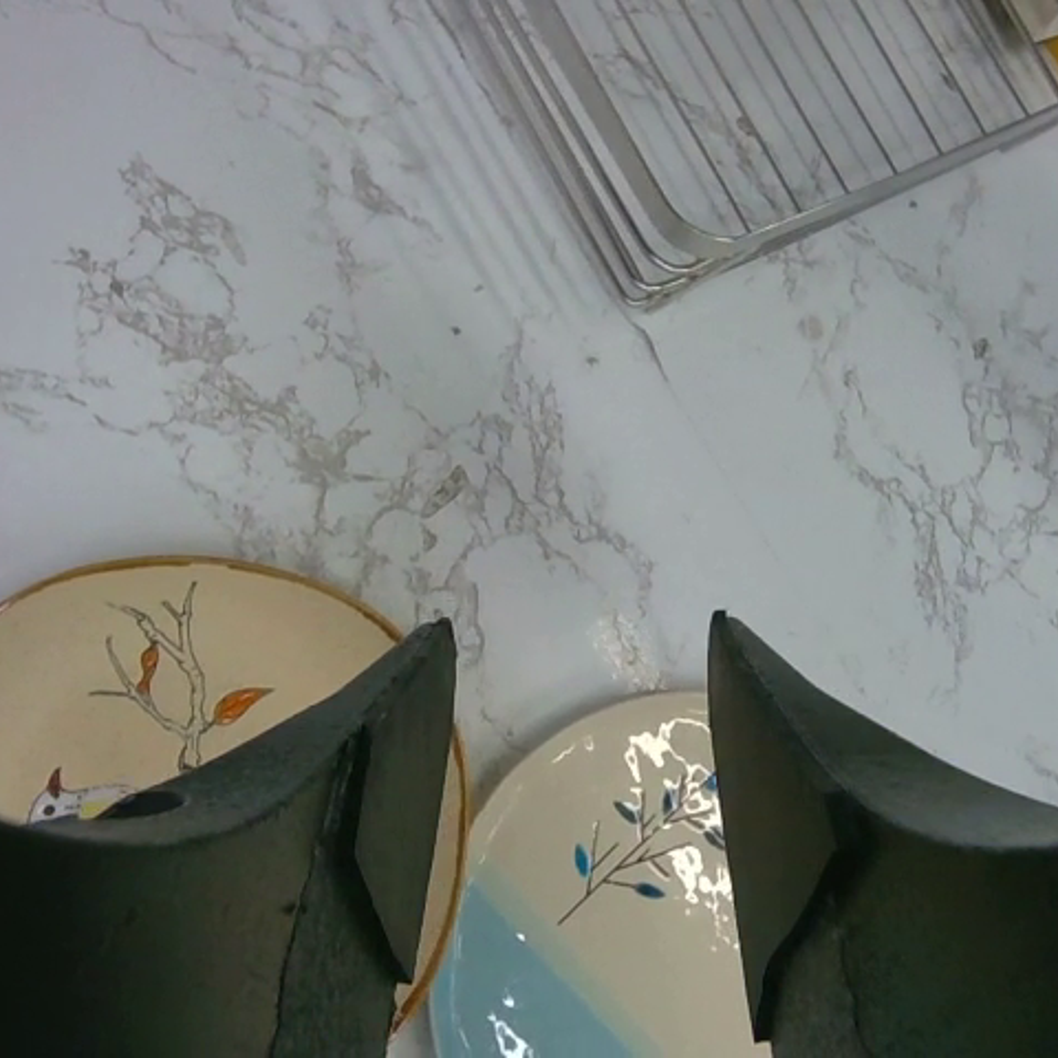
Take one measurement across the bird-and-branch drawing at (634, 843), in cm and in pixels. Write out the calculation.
Actual size ~ 4.1 cm
Edges: (620, 801), (653, 897)
Apparent size = sqrt((653 - 620)**2 + (897 - 801)**2) = 102 px
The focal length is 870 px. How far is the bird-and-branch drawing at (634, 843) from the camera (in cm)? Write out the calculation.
Distance from the camera = focal length * actual size / apparent size = 870 * 4.1 / 102 = 35.0 cm
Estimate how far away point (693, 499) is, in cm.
38.9
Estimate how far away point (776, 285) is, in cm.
41.7
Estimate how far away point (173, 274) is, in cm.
35.0
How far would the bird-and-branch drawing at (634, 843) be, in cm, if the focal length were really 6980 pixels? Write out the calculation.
Distance from the camera = focal length * actual size / apparent size = 6980 * 4.1 / 102 = 280.6 cm
